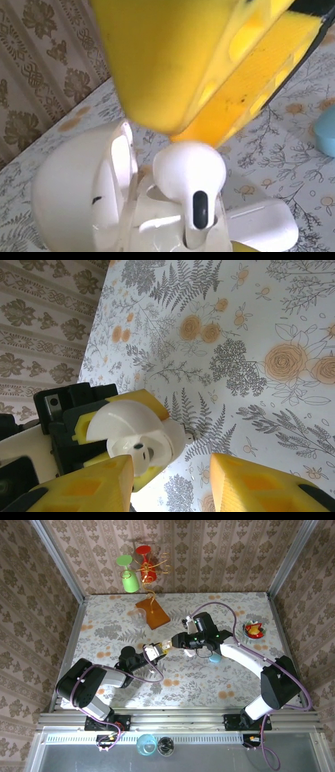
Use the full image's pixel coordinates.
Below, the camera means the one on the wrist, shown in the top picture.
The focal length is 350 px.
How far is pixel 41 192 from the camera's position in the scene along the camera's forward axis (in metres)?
0.061

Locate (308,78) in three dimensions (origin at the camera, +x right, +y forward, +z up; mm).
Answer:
(173, 427, 58)

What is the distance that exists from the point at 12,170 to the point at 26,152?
0.043 m

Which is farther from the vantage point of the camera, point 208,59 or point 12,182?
point 12,182

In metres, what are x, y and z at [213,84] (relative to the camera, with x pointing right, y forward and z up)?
(0.010, 0.072, 0.009)

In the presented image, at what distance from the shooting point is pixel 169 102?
7.2 centimetres

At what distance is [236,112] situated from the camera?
0.374 feet

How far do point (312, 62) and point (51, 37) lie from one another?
439 millimetres

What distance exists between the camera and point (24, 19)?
1.928 feet

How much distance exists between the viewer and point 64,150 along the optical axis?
6.9 centimetres

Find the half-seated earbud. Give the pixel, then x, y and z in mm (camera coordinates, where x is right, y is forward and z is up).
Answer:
(190, 176), at (5, 71, -10)

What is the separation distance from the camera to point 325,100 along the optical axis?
14.78 inches

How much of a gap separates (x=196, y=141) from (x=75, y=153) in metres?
0.026

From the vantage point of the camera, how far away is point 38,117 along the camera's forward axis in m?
0.606

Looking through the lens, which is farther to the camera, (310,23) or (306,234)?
(306,234)

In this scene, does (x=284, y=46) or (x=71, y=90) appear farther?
(x=71, y=90)

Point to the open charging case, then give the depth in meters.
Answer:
[77, 199], 0.057 meters

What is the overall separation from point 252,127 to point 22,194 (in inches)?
11.83

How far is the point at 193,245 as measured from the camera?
63mm
